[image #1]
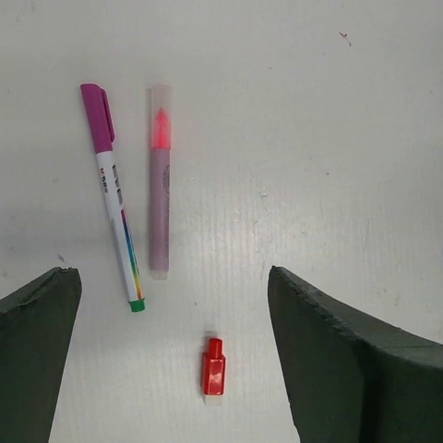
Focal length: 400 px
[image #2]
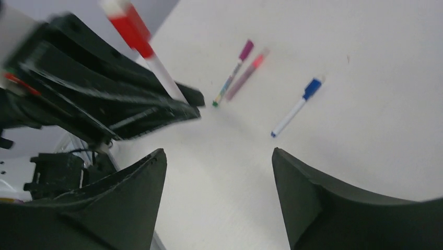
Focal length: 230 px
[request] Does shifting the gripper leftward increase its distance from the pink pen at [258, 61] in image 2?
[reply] yes
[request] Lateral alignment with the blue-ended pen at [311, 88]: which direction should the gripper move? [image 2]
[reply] right
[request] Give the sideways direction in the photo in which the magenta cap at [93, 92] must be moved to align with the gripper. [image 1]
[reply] right
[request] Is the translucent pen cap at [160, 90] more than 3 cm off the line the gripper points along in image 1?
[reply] no
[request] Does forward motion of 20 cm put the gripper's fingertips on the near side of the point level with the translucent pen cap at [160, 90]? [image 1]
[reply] no
